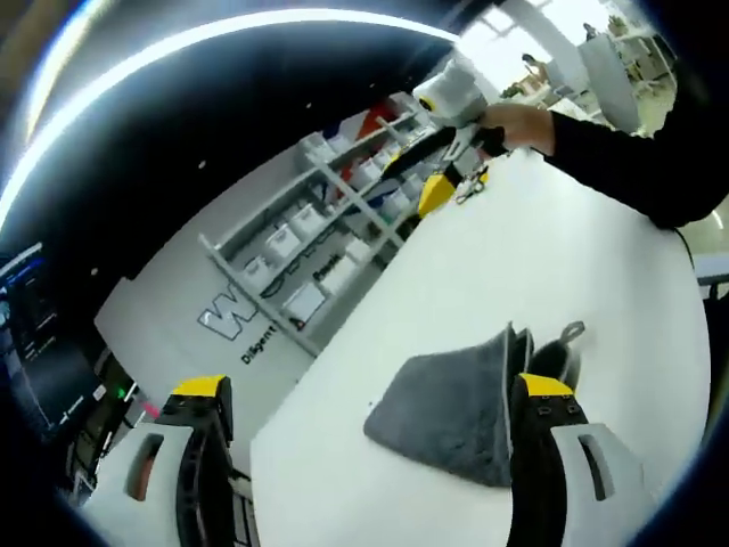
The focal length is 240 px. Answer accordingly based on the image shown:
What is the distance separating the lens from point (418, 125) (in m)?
4.162

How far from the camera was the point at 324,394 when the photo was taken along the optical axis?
2.235 feet

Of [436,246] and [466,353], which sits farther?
[436,246]

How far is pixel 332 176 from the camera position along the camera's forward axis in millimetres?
2514

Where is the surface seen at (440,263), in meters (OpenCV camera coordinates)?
(0.234, -0.031, 0.774)

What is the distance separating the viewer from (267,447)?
0.648 meters

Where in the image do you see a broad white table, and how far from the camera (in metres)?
[535,251], 0.409 metres

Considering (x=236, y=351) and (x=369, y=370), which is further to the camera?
(x=236, y=351)

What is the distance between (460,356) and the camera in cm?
35.4

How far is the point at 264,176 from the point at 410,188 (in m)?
2.062

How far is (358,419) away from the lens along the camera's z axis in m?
0.459

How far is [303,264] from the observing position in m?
2.826

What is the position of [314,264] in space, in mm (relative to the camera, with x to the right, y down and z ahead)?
(-657, -101, 2894)

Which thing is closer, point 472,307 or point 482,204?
point 472,307

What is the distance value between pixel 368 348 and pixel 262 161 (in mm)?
3187

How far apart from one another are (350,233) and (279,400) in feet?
7.109

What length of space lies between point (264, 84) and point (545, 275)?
288.1 centimetres

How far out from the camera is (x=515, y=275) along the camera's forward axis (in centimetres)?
42.0
